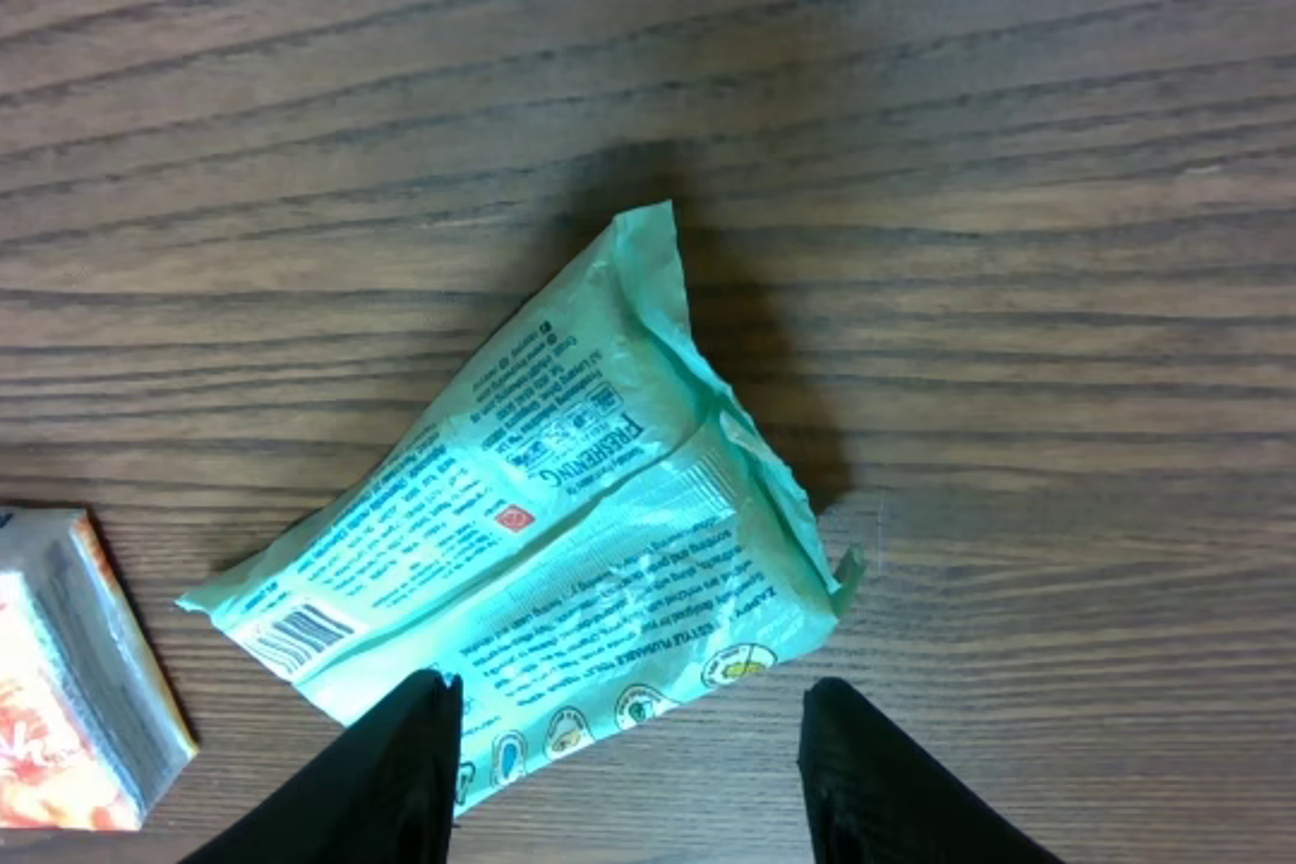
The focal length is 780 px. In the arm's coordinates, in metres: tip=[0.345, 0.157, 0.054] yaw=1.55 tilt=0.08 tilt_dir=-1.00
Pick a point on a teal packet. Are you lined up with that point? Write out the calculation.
Teal packet: at (548, 541)
Where the gripper would land: (650, 558)
Error right in the image ≈ -0.017 m
Error up in the image ≈ 0.001 m
Image right, in the arm's axes = (cos(yaw), sin(yaw)) = (cos(1.55), sin(1.55)) = (0.021, 1.000)
Image up, in the arm's axes = (-sin(yaw), cos(yaw)) = (-1.000, 0.021)
Move = error right · image right + error up · image up = -0.017 · (0.021, 1.000) + 0.001 · (-1.000, 0.021) = (-0.001, -0.017) m
Target = tip + move = (0.345, 0.157) + (-0.001, -0.017) = (0.344, 0.140) m
Length of the move = √((-0.001)² + (-0.017)²) = 0.017 m
Lined up (within 0.02 m)? 0.017 < 0.02, so yes
